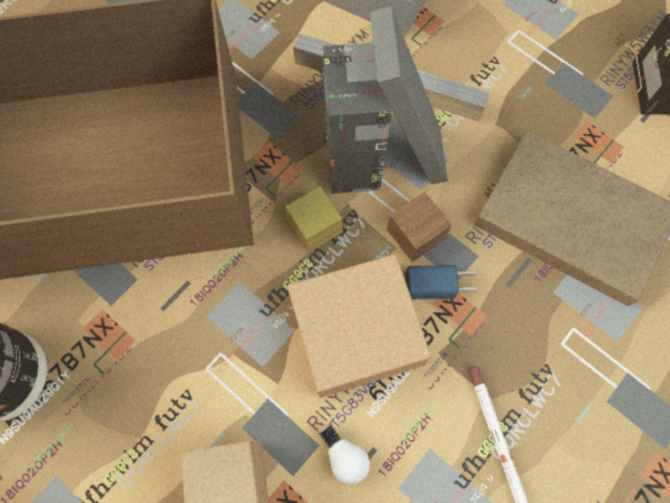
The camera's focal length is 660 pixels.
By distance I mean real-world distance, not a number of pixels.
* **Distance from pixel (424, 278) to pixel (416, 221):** 0.043m
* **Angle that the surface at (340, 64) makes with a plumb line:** 90°
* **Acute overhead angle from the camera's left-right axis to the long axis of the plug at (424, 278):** 1°
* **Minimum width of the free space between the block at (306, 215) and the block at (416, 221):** 0.036m
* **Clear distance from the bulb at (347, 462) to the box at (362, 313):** 0.020m
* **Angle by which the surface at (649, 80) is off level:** 90°
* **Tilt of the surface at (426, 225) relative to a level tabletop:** 0°
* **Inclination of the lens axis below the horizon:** 72°
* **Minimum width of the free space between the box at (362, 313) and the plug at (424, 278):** 0.004m
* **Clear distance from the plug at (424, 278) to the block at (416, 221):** 0.007m
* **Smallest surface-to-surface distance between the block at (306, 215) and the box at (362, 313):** 0.033m
